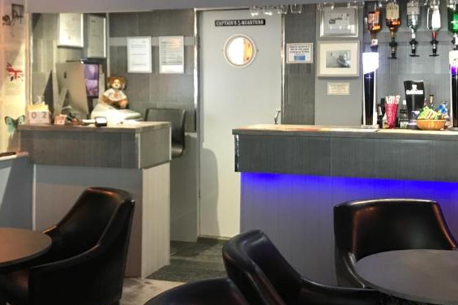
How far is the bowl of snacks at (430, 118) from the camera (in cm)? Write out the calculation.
Edges: (415, 120), (446, 120)
Actual size ≈ 21.2 cm
Size in pixels = 446 - 415 = 31 px
Focal length ≈ 670 px
Depth = focal length · actual size / size in pixels = 670 · 21.2 / 31 = 458.2 cm
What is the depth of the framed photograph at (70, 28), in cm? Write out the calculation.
Edges: (70, 13), (70, 47)
Actual size ≈ 33.3 cm
Size in pixels = 47 - 13 = 34 px
Depth = focal length · actual size / size in pixels = 670 · 33.3 / 34 = 656.2 cm
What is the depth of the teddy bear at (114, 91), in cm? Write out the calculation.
Edges: (115, 76), (115, 108)
Actual size ≈ 32.0 cm
Size in pixels = 108 - 76 = 32 px
Depth = focal length · actual size / size in pixels = 670 · 32.0 / 32 = 670.0 cm
